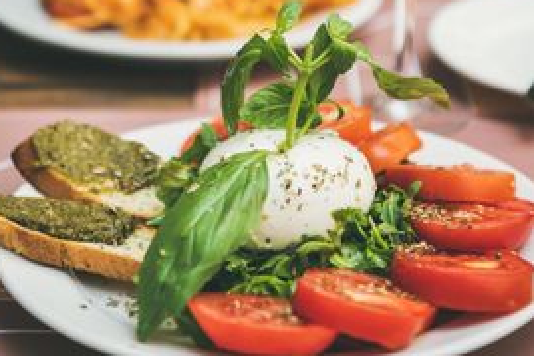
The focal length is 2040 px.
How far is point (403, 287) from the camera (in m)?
0.838
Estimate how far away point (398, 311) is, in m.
0.803
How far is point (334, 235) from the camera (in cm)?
87.0
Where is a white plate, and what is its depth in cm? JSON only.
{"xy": [34, 22], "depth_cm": 126.2}
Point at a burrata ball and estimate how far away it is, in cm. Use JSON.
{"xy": [302, 181], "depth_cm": 87.3}
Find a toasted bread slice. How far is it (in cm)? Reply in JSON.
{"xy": [70, 247], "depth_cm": 86.9}
